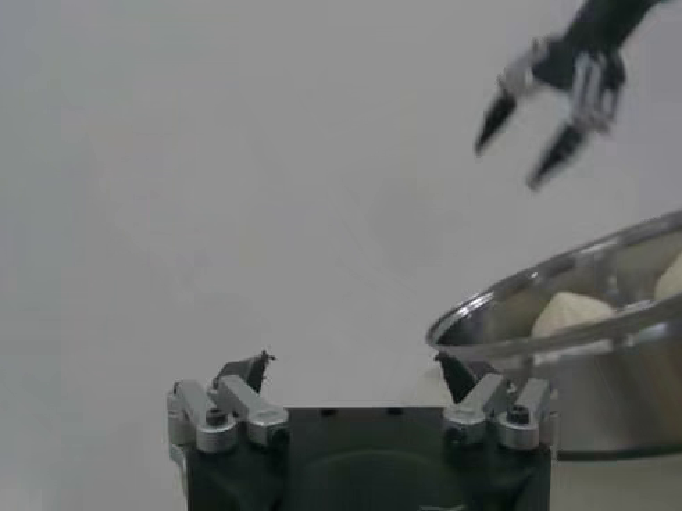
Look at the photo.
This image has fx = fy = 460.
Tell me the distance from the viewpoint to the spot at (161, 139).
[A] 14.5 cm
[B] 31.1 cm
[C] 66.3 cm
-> C
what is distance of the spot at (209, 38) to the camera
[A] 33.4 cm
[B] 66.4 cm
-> B
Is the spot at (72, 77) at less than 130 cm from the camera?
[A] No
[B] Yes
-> B
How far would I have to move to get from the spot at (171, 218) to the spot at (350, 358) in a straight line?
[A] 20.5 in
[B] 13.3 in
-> B
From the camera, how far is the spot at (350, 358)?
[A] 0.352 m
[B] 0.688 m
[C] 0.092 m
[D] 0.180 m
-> B
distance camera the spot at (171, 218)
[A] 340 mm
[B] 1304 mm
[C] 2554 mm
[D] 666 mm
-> D
